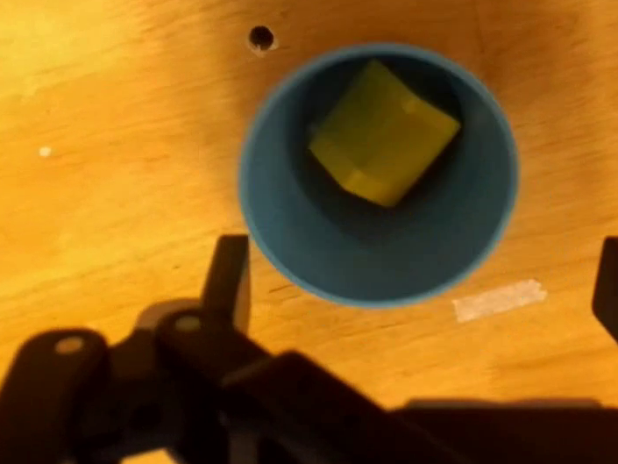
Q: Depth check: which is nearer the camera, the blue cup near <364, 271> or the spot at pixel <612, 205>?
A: The blue cup near <364, 271>.
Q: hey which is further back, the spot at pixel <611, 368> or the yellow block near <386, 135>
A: The spot at pixel <611, 368>.
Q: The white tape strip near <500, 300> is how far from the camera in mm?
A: About 286 mm.
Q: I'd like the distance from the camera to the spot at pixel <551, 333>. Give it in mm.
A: About 293 mm.
